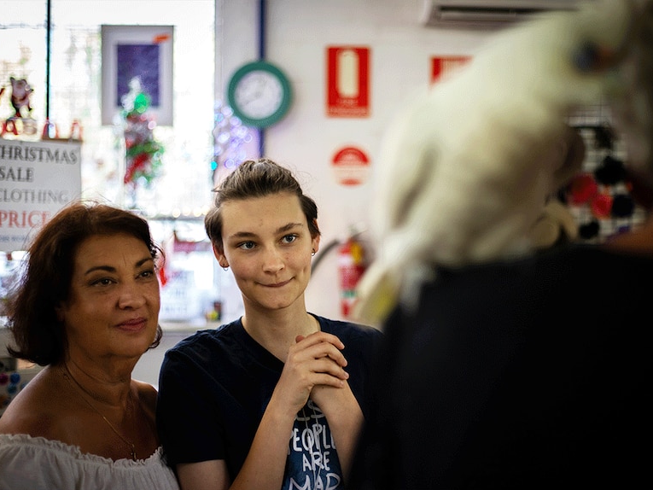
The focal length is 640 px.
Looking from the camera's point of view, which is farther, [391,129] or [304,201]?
[304,201]

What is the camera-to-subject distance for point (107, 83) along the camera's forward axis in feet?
15.0

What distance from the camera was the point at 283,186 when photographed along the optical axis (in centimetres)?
174

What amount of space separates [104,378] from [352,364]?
67cm

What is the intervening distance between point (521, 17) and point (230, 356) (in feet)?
12.0

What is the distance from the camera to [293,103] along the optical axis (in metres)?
4.60

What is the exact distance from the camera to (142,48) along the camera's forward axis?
15.1ft

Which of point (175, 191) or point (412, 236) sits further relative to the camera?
point (175, 191)

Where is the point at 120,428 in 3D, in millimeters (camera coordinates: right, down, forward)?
(-546, 489, 1694)

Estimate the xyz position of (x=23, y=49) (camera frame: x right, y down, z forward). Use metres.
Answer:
(-2.18, -1.41, 4.59)

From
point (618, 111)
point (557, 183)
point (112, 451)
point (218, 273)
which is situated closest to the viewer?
point (618, 111)

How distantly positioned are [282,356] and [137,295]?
425 millimetres

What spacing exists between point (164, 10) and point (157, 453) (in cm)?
385

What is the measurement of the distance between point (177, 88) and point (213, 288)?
1.49 metres

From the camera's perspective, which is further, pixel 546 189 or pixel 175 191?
pixel 175 191

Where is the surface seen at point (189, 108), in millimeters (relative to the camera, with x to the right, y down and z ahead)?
(-994, -991, 4642)

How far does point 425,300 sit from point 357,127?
13.5 ft

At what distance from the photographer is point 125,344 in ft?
5.53

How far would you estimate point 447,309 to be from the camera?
62 cm

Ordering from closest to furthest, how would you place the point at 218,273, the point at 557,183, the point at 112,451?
the point at 557,183, the point at 112,451, the point at 218,273

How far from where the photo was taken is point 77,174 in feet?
10.5

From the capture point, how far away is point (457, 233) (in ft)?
2.06

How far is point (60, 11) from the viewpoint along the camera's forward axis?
462cm
